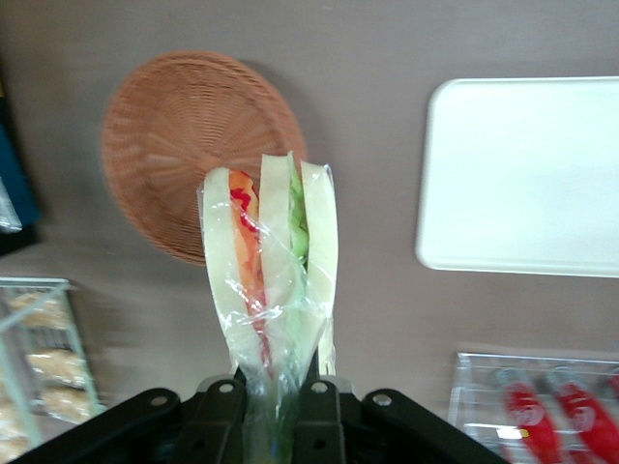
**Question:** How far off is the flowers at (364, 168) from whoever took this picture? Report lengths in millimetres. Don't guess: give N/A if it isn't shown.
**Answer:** N/A

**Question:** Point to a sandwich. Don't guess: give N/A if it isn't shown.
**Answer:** (271, 250)

